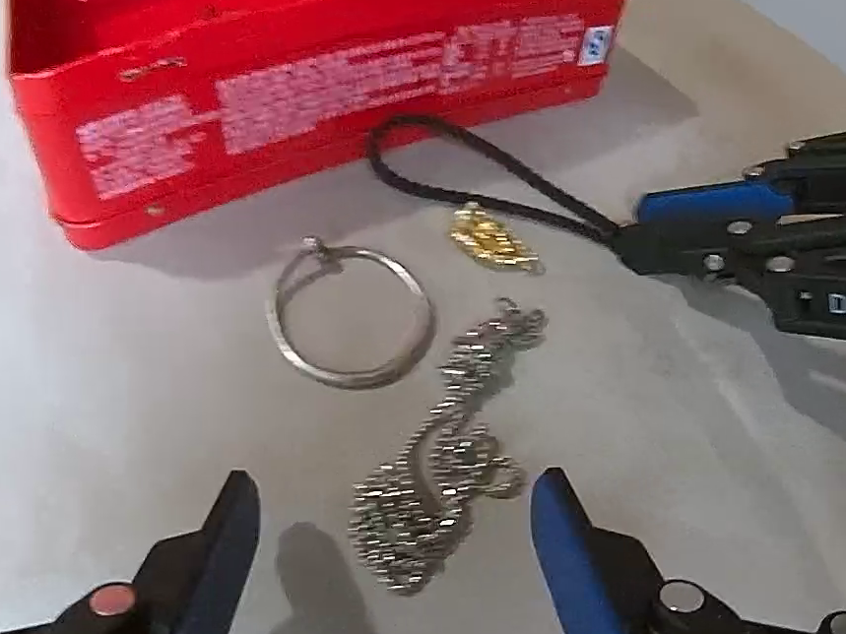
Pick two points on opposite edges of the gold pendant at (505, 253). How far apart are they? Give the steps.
Physical span: about 3.2 cm
Opposite edges: (452, 216), (535, 274)
Span in the image = sqrt((535 - 452)^2 + (274 - 216)^2) = 101 px
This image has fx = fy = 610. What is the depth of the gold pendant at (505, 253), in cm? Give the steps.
Distance = focal length * physical span / span in the image = 610 * 3.2 / 101 = 19.3 cm
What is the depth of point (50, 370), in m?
0.15
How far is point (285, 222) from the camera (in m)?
0.19
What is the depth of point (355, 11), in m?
0.17
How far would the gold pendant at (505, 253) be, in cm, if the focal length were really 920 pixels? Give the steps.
Distance = focal length * physical span / span in the image = 920 * 3.2 / 101 = 29.1 cm
